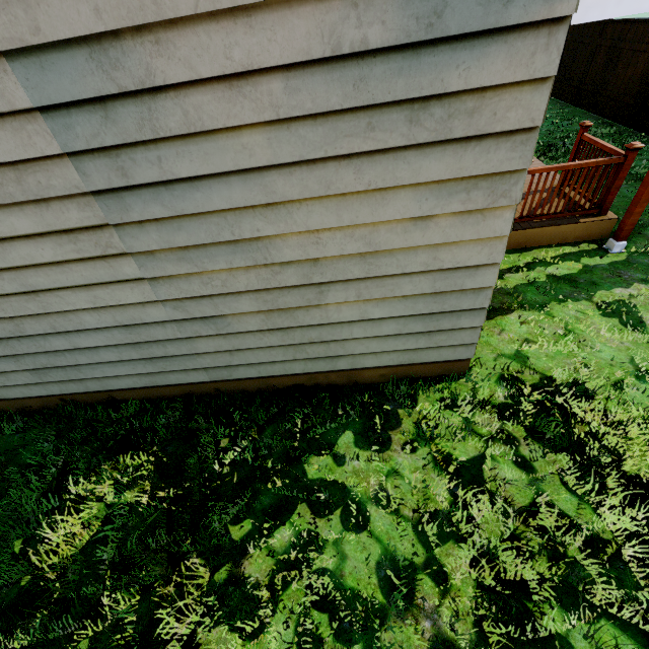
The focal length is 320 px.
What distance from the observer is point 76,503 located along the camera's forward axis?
3361mm

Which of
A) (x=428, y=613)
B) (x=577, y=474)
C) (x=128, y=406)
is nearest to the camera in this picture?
(x=428, y=613)

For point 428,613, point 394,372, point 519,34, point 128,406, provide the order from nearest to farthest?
point 519,34, point 428,613, point 394,372, point 128,406

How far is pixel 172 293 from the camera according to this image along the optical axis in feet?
9.53

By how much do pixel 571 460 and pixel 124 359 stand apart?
15.0 ft

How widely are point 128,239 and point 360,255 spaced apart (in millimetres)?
1831

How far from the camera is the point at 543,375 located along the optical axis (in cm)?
369

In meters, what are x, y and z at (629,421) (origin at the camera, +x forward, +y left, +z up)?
(3.21, -3.02, -0.96)

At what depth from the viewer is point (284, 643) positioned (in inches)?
94.9

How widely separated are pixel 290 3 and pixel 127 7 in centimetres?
82

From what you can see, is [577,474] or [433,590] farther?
[577,474]

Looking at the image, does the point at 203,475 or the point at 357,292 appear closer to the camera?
the point at 357,292

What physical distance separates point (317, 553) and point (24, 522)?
120 inches

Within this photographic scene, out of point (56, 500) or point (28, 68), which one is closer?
point (28, 68)

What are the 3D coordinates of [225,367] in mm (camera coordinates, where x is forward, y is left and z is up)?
(3670, 1118, -487)

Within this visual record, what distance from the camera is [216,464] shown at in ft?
11.1

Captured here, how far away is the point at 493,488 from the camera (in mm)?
2953

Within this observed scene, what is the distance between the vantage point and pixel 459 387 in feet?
12.2

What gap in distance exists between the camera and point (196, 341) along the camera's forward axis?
336 centimetres

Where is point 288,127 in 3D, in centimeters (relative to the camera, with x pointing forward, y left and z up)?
(200, 22, 122)

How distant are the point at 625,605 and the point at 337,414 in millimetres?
2609

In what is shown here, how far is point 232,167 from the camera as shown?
216cm

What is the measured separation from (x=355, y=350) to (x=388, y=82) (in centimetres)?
231
